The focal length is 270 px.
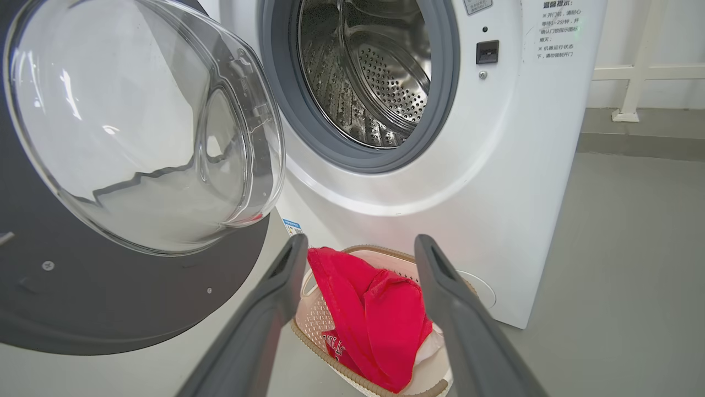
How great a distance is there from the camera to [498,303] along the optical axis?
0.468 meters

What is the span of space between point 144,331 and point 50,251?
113 millimetres

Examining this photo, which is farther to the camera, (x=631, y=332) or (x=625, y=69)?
(x=625, y=69)

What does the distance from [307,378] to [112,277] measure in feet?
1.291

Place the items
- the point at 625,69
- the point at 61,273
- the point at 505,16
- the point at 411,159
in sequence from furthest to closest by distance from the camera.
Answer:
1. the point at 625,69
2. the point at 411,159
3. the point at 505,16
4. the point at 61,273

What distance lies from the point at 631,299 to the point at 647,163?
589 mm

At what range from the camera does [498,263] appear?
41.6 centimetres

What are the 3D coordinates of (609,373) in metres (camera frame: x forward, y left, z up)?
(0.405, -0.406, -0.241)

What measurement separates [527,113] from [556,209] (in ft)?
0.402

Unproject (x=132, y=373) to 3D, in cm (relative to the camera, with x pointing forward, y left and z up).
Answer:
(58.7, 48.5, -34.1)

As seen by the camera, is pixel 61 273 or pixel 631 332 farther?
pixel 631 332

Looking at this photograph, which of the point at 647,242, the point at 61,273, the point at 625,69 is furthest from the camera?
the point at 625,69

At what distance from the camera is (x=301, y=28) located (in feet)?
1.581

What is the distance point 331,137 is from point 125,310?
419mm

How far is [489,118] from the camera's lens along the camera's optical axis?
31.4cm

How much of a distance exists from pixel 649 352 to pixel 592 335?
8.0 cm

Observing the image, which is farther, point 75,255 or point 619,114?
point 619,114

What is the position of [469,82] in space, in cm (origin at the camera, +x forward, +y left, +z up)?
(30.9, -13.6, 15.7)

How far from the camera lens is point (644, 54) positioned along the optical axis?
0.777 meters

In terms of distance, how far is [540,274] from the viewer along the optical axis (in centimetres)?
38.7

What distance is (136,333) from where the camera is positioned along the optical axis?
252mm

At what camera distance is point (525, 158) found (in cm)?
30.5

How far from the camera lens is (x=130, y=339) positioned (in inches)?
9.70
